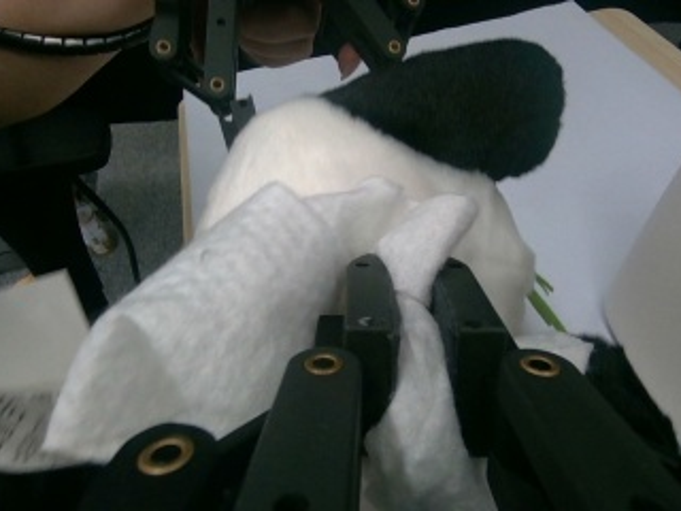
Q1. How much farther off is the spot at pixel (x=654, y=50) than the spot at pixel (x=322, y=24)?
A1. approximately 31.8 cm

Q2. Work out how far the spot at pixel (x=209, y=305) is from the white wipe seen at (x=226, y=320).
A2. approximately 0.4 cm

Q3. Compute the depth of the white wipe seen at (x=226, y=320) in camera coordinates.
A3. approximately 9.3 cm

